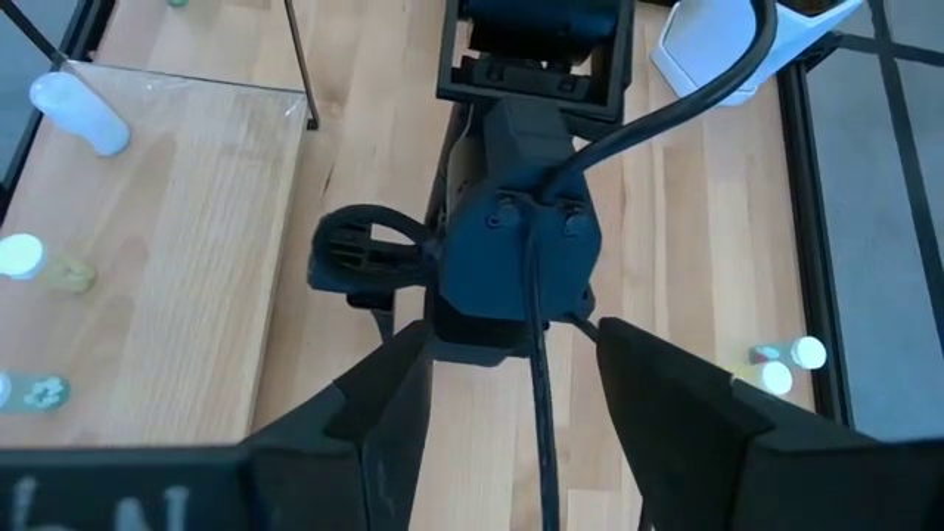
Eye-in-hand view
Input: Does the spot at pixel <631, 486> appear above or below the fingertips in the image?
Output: Below.
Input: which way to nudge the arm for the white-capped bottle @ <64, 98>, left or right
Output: Left.
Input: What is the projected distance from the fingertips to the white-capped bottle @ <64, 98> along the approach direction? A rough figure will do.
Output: 10 inches.
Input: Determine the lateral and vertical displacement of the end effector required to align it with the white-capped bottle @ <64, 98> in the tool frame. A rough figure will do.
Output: 11 inches left, then 2 inches up.
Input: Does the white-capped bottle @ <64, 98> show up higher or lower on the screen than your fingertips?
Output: Higher.
